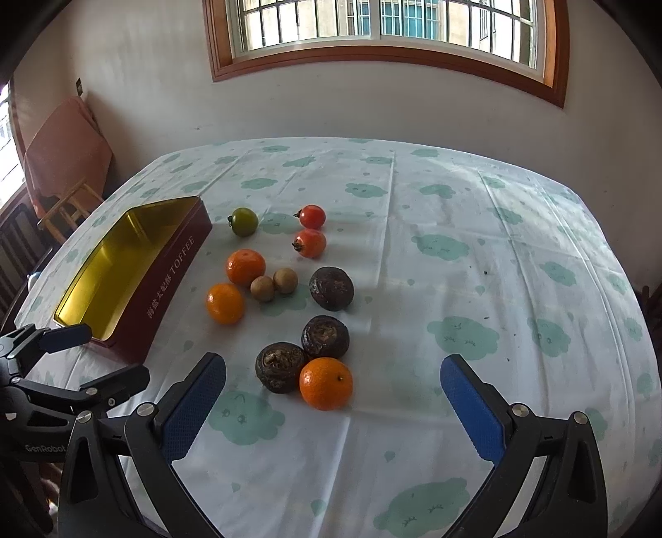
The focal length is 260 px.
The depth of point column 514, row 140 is 691 mm.
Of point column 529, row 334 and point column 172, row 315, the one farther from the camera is point column 172, row 315.
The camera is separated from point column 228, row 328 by 224 mm.
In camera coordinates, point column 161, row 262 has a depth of 233 mm.
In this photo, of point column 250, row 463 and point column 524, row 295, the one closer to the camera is point column 250, row 463.
